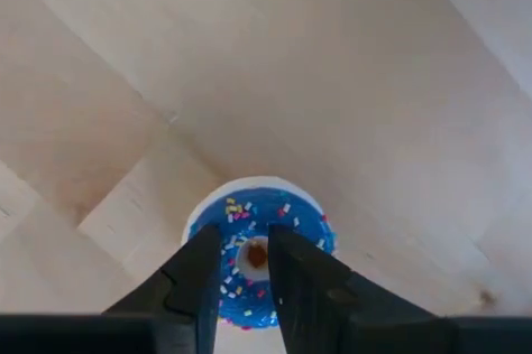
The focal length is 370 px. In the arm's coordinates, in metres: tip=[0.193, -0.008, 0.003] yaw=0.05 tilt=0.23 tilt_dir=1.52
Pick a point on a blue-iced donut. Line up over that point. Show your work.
Blue-iced donut: at (260, 258)
Where the gripper would land: (249, 245)
Error right in the image ≈ 0.003 m
Error up in the image ≈ -0.003 m
Image right, in the arm's axes = (cos(yaw), sin(yaw)) = (cos(0.05), sin(0.05)) = (0.999, 0.050)
Image up, in the arm's axes = (-sin(yaw), cos(yaw)) = (-0.050, 0.999)
Move = error right * image right + error up * image up = 0.003 * (0.999, 0.050) + (-0.003) * (-0.050, 0.999) = (0.003, -0.003) m
Goal = tip + move = (0.193, -0.008) + (0.003, -0.003) = (0.196, -0.011) m
Length of the move = sqrt(0.003^2 + (-0.003)^2) = 0.004 m
Lined up before the move (within 0.02 m)? 0.004 < 0.02, so yes
